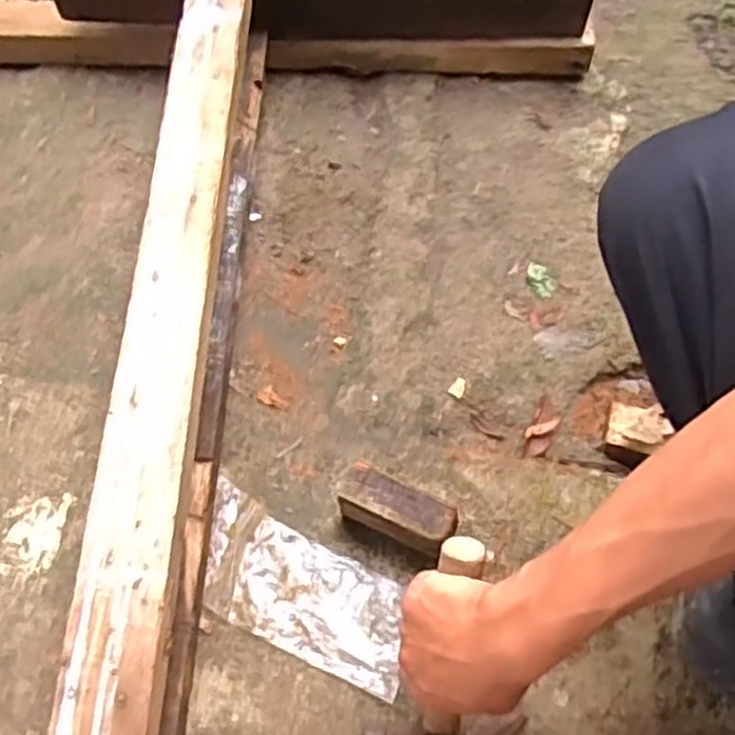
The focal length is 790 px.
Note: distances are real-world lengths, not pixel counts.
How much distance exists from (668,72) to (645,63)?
0.027m

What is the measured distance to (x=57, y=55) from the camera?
93.1 cm

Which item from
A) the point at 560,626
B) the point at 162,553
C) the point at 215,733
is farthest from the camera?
the point at 215,733

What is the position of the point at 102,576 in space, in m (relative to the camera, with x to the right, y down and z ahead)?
(-0.179, 0.142, 0.521)

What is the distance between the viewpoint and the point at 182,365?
602 mm

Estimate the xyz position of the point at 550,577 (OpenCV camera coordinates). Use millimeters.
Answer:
(100, 114, 419)

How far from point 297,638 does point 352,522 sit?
4.39 inches

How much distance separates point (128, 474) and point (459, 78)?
616mm

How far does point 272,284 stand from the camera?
81.8cm

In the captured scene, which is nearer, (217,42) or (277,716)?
(277,716)

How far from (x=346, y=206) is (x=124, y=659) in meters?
0.524

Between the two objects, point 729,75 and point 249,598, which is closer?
point 249,598

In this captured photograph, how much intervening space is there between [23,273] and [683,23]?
83.0 centimetres

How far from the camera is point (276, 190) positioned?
34.28 inches

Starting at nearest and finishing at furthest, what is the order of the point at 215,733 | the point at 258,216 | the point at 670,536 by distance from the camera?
the point at 670,536 < the point at 215,733 < the point at 258,216

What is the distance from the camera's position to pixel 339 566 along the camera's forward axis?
675mm

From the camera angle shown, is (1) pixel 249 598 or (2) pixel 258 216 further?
(2) pixel 258 216

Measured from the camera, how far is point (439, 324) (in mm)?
794

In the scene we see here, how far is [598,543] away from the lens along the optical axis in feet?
1.312

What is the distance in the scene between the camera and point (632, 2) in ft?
3.334

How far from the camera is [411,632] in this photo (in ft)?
1.613

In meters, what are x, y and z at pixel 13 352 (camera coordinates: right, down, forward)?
(-0.348, -0.013, 0.780)

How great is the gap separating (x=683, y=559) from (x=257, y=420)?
17.80 inches
